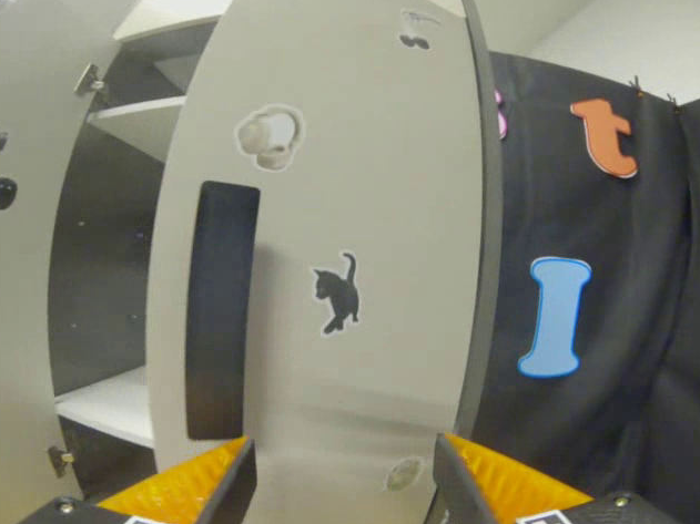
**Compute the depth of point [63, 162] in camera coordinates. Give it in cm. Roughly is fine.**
about 32 cm

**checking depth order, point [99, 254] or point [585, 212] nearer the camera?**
point [99, 254]

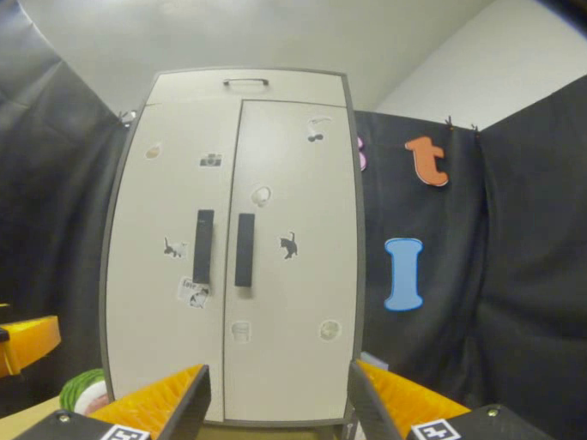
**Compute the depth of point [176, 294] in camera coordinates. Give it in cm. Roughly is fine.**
about 44 cm

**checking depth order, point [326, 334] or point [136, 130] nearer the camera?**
point [326, 334]

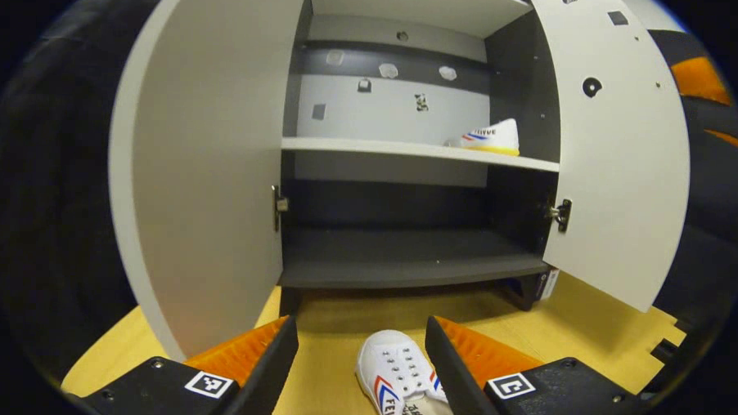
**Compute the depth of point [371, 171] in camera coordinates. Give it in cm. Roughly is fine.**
about 58 cm

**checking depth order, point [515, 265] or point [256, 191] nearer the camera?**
point [256, 191]

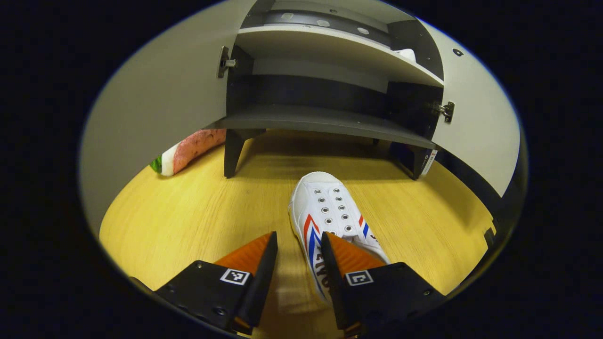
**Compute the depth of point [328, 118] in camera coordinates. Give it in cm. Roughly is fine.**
about 26 cm

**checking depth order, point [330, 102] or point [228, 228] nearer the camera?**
point [228, 228]

